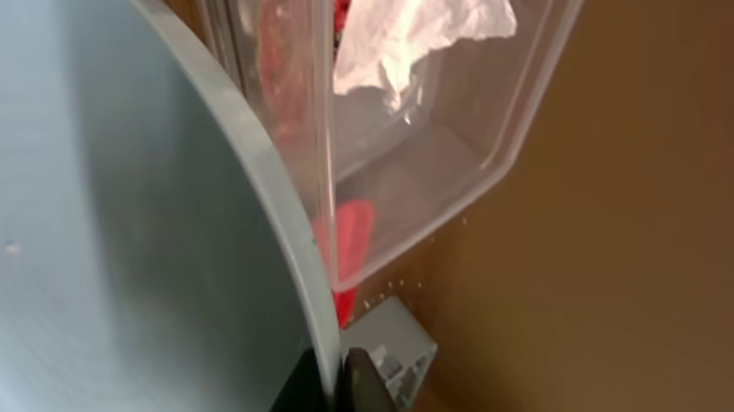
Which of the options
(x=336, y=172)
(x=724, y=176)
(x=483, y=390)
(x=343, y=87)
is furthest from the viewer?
(x=483, y=390)

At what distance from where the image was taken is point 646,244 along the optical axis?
0.578 meters

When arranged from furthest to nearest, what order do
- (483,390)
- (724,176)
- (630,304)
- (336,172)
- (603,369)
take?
(483,390) → (603,369) → (630,304) → (724,176) → (336,172)

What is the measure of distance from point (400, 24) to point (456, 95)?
0.094 metres

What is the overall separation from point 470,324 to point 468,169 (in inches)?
26.72

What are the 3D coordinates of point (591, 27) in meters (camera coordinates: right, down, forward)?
(0.221, -0.176, 0.489)

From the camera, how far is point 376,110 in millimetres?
423

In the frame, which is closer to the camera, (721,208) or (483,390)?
(721,208)

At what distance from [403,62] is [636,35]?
0.244m

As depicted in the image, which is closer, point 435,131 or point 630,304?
point 435,131

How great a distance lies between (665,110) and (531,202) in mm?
233

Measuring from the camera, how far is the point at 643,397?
0.725 meters

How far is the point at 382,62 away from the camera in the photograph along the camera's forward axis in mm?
355

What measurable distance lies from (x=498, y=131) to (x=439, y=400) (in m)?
1.102

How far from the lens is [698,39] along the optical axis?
423 millimetres

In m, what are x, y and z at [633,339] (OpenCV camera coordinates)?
(0.357, 0.178, 0.674)

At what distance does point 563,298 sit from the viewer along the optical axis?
0.743 m

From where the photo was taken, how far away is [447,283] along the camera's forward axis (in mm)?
985

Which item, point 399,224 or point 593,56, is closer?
point 399,224

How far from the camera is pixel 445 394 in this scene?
50.84 inches

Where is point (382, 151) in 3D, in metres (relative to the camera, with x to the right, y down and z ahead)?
(0.013, -0.047, 0.422)

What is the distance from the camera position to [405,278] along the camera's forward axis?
0.825 m

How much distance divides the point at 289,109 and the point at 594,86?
36.0 centimetres
